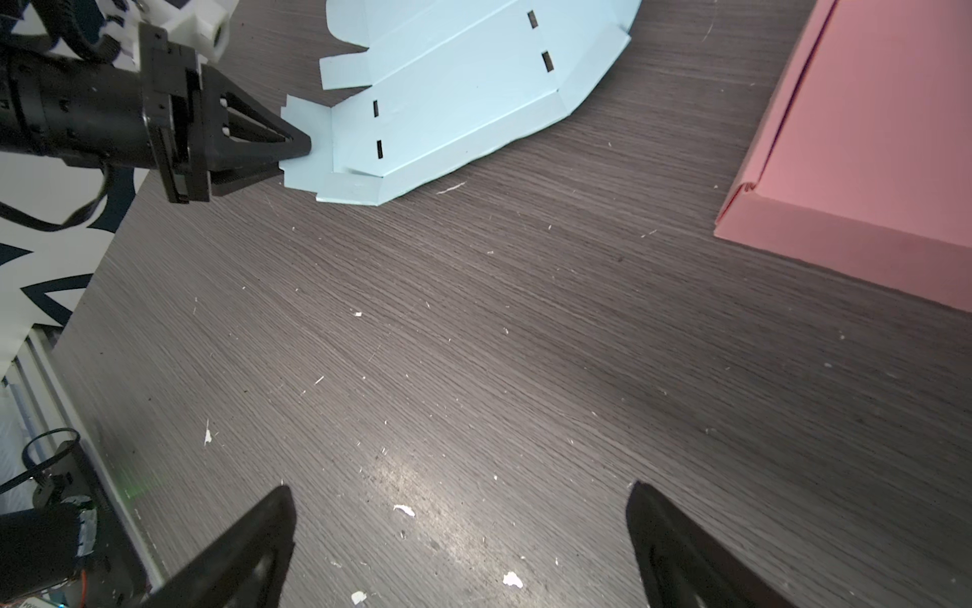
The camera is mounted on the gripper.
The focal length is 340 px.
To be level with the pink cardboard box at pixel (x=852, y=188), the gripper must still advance 0.081m.
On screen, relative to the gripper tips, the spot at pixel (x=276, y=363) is higher.
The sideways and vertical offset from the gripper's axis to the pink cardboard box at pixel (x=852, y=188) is 0.154m right and 0.066m up.
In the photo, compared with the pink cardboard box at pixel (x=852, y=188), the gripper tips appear lower.
